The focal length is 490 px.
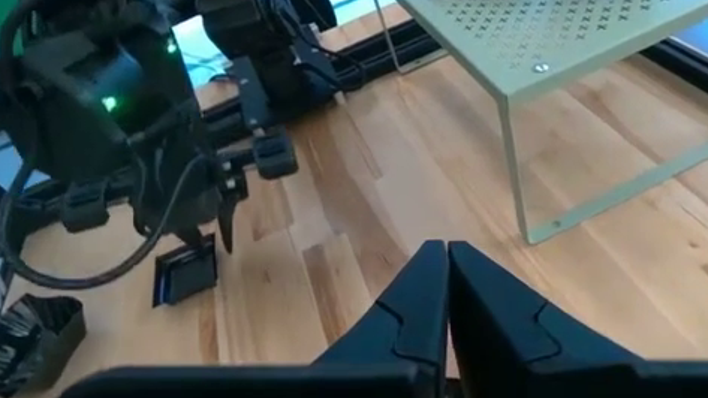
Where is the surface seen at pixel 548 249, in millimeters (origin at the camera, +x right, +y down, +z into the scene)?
(154, 40, 370)

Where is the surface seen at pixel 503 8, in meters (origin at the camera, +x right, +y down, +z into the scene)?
(0.110, -0.140, 0.338)

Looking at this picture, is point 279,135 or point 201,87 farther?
point 201,87

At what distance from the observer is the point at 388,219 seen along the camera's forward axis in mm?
449

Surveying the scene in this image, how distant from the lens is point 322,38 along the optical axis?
2.362 feet

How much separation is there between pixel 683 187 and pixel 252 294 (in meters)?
0.37

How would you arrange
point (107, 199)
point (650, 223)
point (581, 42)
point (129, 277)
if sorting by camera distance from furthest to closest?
point (129, 277)
point (107, 199)
point (650, 223)
point (581, 42)

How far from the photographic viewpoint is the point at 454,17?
352mm

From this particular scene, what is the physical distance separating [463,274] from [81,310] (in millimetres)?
465

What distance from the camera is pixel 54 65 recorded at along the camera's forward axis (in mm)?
279

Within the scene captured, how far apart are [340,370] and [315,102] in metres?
0.57

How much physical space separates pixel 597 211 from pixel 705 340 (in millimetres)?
121

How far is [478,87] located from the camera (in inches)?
21.09

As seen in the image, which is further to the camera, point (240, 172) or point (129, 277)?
point (129, 277)

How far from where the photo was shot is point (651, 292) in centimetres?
31.9

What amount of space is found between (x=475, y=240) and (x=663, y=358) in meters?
0.16

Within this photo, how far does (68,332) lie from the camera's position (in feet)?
1.50

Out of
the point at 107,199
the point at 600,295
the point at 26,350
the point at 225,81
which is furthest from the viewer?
the point at 225,81

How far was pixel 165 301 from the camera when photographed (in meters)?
0.46

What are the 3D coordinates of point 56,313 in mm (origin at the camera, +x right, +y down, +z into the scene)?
(-262, 101, 462)

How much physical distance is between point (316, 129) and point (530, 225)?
0.947 ft

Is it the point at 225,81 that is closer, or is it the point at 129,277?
the point at 129,277

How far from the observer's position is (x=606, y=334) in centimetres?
31.2
